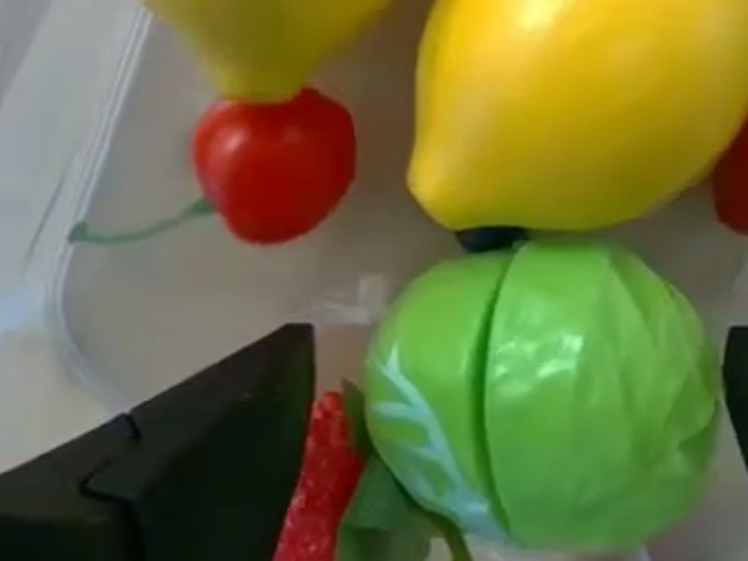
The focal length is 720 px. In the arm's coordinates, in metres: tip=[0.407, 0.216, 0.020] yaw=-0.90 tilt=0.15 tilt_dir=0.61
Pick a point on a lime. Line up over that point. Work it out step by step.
Lime: pixel (539, 392)
Going straight down, the gripper lands at: (537, 364)
Offset right in the image ≈ -0.002 m
Offset up in the image ≈ 0.003 m
Image right, in the arm's axes = (cos(yaw), sin(yaw)) = (cos(-0.90), sin(-0.90)) = (0.622, -0.783)
Image up, in the arm's axes = (-sin(yaw), cos(yaw)) = (0.783, 0.622)
Move = offset right · image right + offset up · image up = -0.002 · (0.622, -0.783) + 0.003 · (0.783, 0.622) = (0.001, 0.003) m
Target = tip + move = (0.407, 0.216) + (0.001, 0.003) = (0.408, 0.219) m
Length of the move = √(0.001² + 0.003²) = 0.003 m
Lined up already (within 0.02 m)? 0.003 < 0.02, so yes
